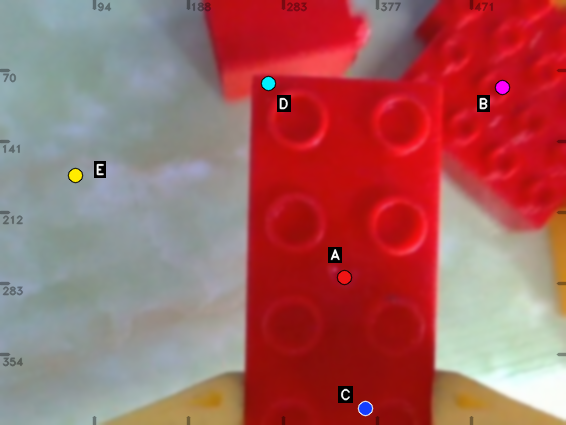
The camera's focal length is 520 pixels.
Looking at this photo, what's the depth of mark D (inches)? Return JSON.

{"value_in": 3.3}

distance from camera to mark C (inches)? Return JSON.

{"value_in": 3.2}

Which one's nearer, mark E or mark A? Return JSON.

{"value": "mark A"}

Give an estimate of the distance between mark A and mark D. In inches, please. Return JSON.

{"value_in": 1.3}

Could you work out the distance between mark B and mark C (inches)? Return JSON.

{"value_in": 4.4}

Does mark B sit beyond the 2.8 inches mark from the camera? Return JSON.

{"value": true}

